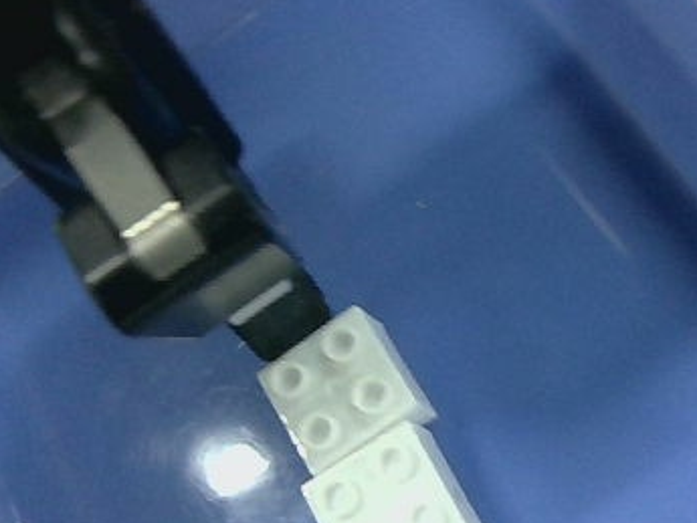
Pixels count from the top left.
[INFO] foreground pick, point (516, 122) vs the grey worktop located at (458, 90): No grey worktop in view.
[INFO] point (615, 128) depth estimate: 25 centimeters.
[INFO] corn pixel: Not in the image.
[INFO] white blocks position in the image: (368, 453)
